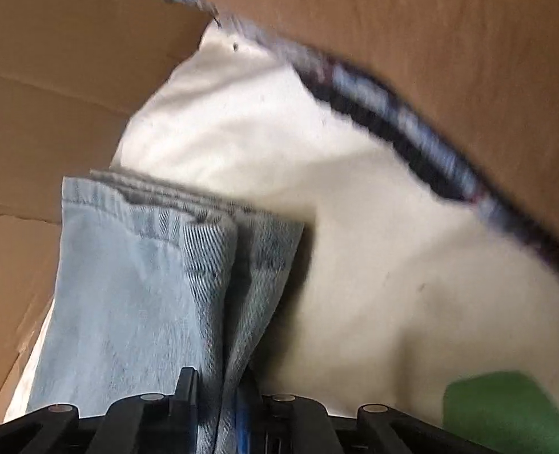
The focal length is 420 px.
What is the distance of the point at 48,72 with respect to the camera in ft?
0.776

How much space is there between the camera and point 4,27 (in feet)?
0.660

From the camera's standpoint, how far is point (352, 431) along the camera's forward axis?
8.1 cm

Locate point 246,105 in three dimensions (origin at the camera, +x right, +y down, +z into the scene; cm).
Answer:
(-1.3, -5.5, 18.5)

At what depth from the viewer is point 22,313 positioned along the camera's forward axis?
35.8 cm

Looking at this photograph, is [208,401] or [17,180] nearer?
[208,401]

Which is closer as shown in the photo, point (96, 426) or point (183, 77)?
point (96, 426)

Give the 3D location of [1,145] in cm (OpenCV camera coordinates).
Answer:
(-19.2, -6.5, 24.9)

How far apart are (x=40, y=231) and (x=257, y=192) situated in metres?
0.239

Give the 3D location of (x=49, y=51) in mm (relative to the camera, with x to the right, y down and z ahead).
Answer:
(-142, -120, 228)

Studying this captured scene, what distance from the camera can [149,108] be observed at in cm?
24.2

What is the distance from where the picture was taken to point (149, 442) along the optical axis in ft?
0.263

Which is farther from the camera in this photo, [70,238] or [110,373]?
[70,238]

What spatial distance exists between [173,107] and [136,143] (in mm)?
36

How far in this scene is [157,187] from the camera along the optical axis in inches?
7.79

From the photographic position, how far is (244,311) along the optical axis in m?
0.117

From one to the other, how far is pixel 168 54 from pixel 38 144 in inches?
4.44

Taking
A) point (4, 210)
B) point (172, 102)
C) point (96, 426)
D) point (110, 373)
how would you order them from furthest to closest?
point (4, 210) → point (172, 102) → point (110, 373) → point (96, 426)

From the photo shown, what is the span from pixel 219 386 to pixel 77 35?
9.30 inches

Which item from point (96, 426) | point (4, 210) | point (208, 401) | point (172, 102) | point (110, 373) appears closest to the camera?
point (96, 426)

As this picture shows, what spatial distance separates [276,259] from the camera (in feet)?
0.405

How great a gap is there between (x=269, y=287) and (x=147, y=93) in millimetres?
219

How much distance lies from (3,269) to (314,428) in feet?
1.130
